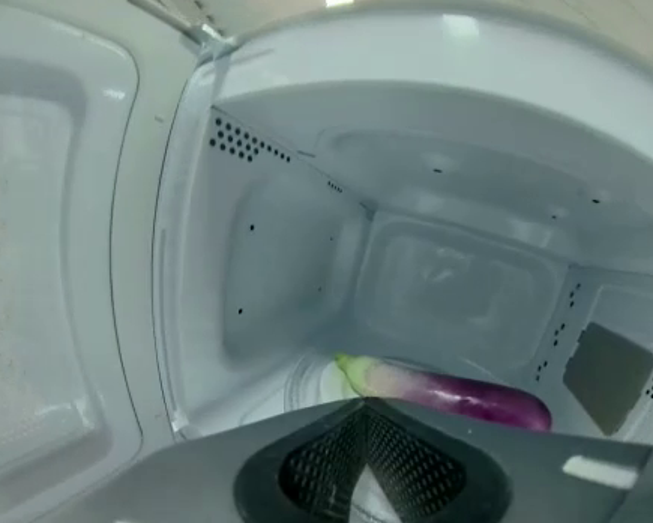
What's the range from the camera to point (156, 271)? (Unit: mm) Approximately 101 millimeters.
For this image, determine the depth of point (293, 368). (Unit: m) Estimated at 0.198 meters.
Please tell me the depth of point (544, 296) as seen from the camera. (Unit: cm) It's 20.1 centimeters away.
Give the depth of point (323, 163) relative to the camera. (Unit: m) Somewhere near 0.159 meters.
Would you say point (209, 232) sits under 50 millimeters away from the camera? no
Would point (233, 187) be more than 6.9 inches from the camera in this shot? no
